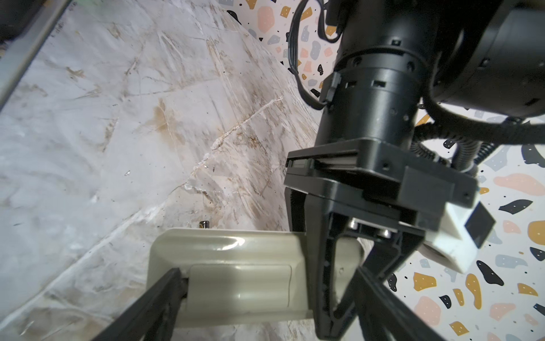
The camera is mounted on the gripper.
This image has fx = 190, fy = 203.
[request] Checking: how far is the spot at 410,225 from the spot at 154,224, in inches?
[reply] Somewhere around 8 in.
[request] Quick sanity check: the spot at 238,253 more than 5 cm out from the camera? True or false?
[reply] True.
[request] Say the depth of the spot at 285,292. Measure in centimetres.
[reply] 11 cm.
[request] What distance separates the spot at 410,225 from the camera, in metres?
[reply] It's roughly 0.10 m from the lens.
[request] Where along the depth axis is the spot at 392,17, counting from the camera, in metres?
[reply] Looks like 0.10 m.
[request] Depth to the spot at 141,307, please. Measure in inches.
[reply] About 3 in.
